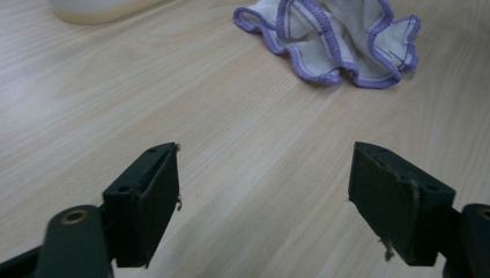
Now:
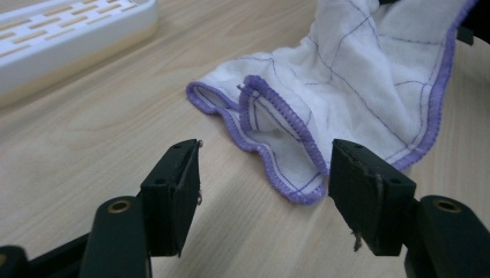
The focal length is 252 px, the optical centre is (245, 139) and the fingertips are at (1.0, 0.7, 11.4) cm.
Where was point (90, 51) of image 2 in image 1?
out of view
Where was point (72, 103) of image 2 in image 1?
[151, 22]
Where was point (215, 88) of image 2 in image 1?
[257, 12]
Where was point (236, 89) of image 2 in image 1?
[272, 13]
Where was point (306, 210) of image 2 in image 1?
[325, 91]
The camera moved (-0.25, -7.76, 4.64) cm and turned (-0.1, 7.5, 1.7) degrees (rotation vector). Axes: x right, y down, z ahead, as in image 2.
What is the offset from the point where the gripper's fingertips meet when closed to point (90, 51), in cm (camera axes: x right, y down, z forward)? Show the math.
Match in image 1: out of view, so can't triangulate
Estimated depth ≈ 17.4 cm
Right of the camera = (x - centre x) × depth / focal length = (90 - 245) × 17.4 / 252 = -10.7 cm
Down from the camera = (y - centre y) × depth / focal length = (51 - 139) × 17.4 / 252 = -6.1 cm
Offset = (right, down, depth) - fingertips = (-10.7, -6.1, 17.4) - (1.0, 0.7, 11.4) = (-11.7, -6.8, 6.0) cm
Between the fingers? no
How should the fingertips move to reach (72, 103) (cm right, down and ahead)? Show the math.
Match in image 1: (151, 22)
Lens distortion: small
With the camera's turn undone = (151, 22) rotated by (0.1, -7.5, -1.7) degrees = (107, 18)
Disparity in y = 18 - 103 = -85 px
Pixels from centre = 18 - 139 = -121 px
Depth = (focal length × move down - pixels from centre × move ahead) / disparity = (252 × (-7.76) - (-121) × 4.64) / (-85) = (-1955.52 - (-561.44)) / (-85) = -1394.08 / (-85) = 16.4 cm
Right of the camera ≈ -11.4 cm
Down from the camera ≈ -2.4 cm
Offset = (right, down, depth) - fingertips = (-11.4, -2.4, 16.4) - (1.0, 0.7, 11.4) = (-12.4, -3.1, 5.0) cm
Between the fingers? no
